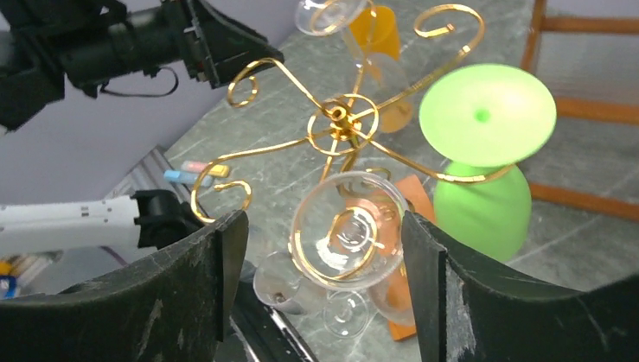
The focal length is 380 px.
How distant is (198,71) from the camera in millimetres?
377

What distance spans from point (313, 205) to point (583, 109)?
1.105 ft

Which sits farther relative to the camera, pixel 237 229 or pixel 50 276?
pixel 50 276

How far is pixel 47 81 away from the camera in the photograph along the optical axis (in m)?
0.349

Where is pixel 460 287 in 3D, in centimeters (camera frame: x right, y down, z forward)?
(2.9, 2.2, 7.5)

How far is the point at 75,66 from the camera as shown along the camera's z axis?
0.358 metres

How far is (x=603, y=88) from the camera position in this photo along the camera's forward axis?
0.531 meters

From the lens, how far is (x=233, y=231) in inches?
5.08

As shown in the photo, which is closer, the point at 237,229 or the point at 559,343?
the point at 559,343

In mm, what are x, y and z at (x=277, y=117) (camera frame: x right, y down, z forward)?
(-84, -131, 768)

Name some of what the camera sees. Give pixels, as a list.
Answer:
- green glass (484,162)
- hanging clear glass (346,227)

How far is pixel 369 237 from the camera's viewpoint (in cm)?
20.8

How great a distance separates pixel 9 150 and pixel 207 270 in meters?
0.794

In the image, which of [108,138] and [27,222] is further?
[108,138]

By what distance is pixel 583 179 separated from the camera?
49.3 cm

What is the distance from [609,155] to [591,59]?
17.7 centimetres

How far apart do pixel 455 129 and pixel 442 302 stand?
150 millimetres

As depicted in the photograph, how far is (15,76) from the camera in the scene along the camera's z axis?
0.335 m
